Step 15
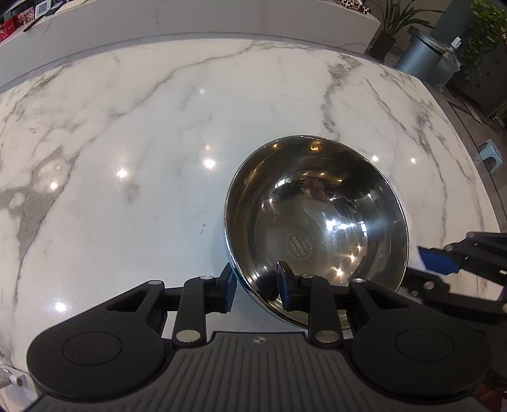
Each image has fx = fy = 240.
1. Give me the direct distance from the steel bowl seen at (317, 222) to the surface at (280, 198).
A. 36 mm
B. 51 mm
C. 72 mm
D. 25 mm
A
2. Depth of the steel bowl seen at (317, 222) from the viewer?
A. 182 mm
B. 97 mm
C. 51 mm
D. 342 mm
A
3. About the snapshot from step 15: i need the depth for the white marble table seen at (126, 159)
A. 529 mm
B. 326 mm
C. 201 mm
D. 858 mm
C
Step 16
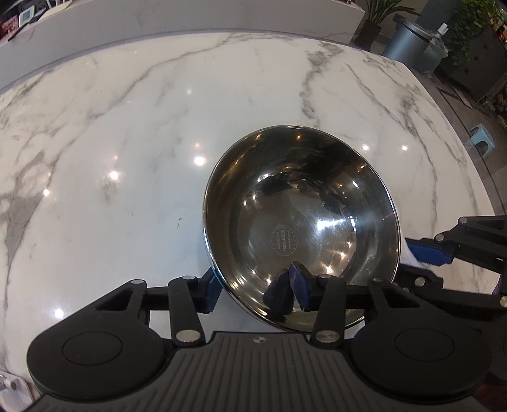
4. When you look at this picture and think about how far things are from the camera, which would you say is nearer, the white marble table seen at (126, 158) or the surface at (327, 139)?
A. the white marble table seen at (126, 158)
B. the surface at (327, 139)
B
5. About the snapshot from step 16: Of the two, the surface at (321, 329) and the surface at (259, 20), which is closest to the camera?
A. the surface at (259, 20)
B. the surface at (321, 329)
B
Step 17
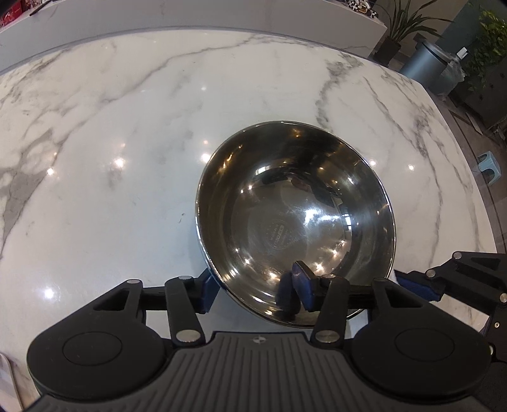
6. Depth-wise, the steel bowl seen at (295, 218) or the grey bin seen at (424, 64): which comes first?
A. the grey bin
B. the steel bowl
B
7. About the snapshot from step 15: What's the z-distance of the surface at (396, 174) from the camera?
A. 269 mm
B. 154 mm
A
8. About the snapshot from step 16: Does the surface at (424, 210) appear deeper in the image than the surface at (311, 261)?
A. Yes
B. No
A
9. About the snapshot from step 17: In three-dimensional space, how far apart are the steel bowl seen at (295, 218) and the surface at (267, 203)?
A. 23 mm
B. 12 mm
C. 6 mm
A
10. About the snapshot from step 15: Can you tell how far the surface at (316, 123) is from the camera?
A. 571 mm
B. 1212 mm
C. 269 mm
C
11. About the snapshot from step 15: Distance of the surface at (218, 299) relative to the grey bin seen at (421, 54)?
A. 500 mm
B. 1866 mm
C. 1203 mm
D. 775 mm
B
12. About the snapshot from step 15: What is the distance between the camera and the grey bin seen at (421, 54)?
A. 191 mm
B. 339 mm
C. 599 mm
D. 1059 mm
D
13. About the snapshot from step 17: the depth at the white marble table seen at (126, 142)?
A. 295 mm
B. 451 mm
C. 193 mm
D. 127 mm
C
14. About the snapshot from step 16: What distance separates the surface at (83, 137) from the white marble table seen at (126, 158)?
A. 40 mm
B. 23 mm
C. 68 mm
C
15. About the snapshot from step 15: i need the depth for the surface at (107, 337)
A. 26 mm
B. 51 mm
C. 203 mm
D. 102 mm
B
